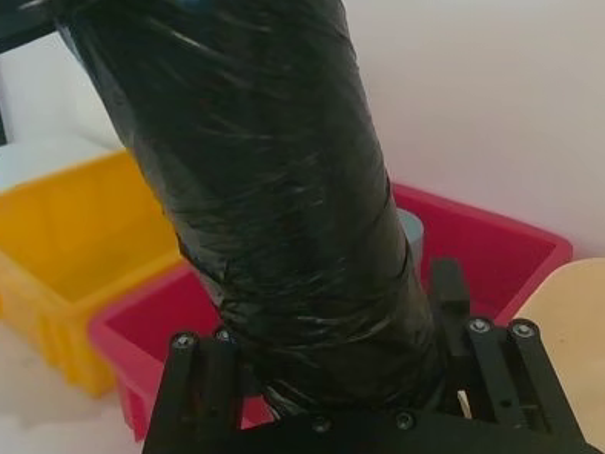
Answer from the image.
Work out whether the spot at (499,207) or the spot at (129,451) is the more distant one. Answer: spot at (499,207)
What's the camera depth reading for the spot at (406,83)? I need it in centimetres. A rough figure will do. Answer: 42
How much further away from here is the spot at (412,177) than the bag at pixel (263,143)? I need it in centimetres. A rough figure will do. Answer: 34
